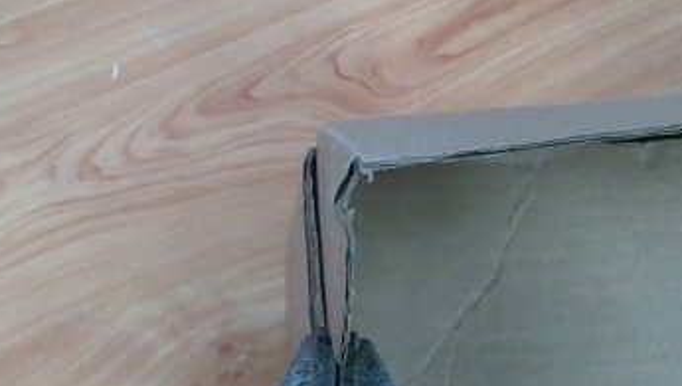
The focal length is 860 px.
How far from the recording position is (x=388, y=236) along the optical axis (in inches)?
7.08

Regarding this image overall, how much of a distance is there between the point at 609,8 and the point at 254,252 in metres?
0.199

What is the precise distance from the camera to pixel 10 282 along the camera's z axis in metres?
0.334

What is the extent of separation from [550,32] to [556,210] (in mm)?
224

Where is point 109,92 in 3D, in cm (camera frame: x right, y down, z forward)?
(-9.8, -4.2, 36.6)

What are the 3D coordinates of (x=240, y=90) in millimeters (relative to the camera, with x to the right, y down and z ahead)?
(-43, -43, 370)

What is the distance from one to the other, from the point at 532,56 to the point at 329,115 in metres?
0.096

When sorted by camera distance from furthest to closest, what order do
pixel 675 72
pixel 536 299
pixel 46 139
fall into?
pixel 675 72 → pixel 46 139 → pixel 536 299

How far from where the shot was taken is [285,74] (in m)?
0.374

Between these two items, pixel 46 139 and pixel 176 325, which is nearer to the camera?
pixel 176 325

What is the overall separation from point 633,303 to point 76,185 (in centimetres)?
24.0

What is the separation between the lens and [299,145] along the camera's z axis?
0.361 m

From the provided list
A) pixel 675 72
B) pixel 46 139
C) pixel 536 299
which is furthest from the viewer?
pixel 675 72

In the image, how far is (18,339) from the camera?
12.82 inches

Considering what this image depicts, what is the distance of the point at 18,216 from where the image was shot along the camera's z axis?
0.343 m

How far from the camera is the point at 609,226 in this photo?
186mm

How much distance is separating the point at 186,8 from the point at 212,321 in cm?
14.1

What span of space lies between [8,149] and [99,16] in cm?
7.1

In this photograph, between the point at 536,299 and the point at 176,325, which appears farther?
the point at 176,325

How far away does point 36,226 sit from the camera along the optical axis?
1.123 ft

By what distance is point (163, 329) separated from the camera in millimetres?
331

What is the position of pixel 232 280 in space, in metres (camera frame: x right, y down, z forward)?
(-0.043, 0.035, 0.340)

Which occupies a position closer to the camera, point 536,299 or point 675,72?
point 536,299
